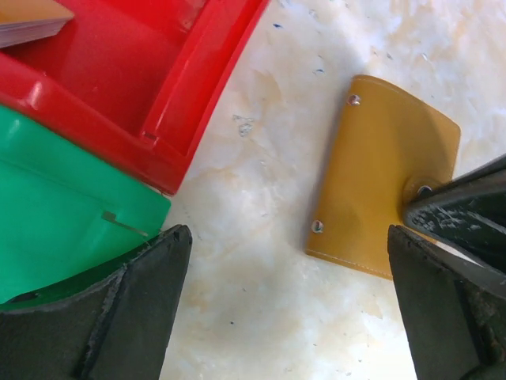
Query: Which side of the fingers is the red bin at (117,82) on, and how far over (centimetres)?
Result: Left 8 cm.
Query: Forward distance along the tool axis, fingertips to the red bin (centimetres)?
Result: Approx. 6 cm.
